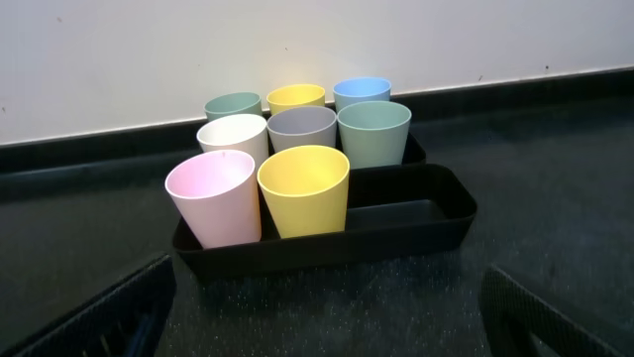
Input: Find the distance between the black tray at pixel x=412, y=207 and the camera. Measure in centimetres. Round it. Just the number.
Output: 34
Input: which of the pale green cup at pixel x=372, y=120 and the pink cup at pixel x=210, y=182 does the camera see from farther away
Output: pale green cup
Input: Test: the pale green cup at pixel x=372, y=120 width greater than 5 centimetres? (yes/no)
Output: yes
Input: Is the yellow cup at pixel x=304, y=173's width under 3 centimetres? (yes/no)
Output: no
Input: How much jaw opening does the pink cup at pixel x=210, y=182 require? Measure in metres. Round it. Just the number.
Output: 0.06
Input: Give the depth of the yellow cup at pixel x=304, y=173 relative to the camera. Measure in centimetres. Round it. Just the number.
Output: 30
